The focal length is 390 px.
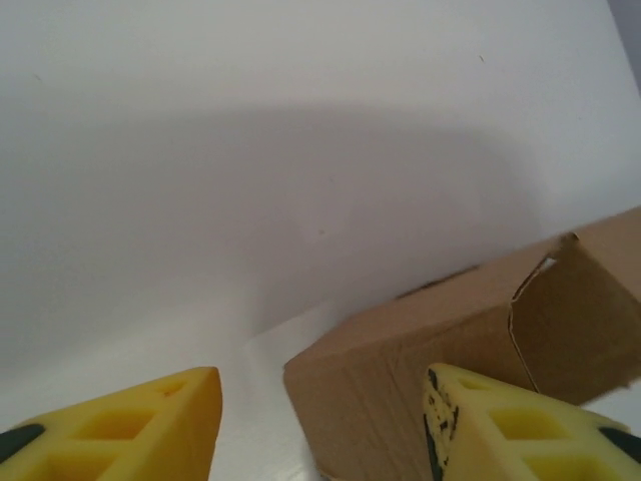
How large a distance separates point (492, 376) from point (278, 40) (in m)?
0.191

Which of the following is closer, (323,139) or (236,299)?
(236,299)

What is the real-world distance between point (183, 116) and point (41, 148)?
5.6 cm

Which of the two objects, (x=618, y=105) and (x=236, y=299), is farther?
(x=618, y=105)

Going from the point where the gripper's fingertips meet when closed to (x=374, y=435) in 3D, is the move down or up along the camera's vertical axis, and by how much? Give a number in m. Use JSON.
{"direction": "down", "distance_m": 0.029}

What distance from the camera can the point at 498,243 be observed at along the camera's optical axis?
0.279 m

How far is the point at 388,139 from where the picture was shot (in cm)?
23.8

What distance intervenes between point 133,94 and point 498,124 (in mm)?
268

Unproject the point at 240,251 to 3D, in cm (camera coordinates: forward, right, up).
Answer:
(17.3, -3.4, -0.5)

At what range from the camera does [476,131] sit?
0.958ft

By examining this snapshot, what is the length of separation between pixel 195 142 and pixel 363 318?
0.350 ft

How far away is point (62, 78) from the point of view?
14.8 cm

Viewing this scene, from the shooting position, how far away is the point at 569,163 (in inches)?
14.45

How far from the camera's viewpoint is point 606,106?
17.61 inches

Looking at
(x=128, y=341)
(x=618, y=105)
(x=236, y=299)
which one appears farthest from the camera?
(x=618, y=105)

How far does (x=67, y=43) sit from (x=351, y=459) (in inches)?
7.56

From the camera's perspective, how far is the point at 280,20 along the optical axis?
211mm

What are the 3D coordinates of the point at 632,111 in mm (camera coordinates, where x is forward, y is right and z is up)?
(492, 399, 163)

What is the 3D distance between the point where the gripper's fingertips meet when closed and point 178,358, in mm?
81

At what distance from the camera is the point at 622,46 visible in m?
0.520

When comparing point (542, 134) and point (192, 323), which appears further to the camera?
point (542, 134)

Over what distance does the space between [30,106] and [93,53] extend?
34mm

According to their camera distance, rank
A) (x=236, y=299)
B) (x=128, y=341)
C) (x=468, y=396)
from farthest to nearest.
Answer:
1. (x=236, y=299)
2. (x=128, y=341)
3. (x=468, y=396)

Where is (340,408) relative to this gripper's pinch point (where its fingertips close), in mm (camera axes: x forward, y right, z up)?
(45, 6, -25)

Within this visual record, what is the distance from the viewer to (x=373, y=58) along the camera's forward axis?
0.245m

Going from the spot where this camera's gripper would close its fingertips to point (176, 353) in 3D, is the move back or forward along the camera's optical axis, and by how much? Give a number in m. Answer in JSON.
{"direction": "forward", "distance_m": 0.058}

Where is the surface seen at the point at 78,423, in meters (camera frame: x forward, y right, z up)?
(0.066, -0.041, -0.031)
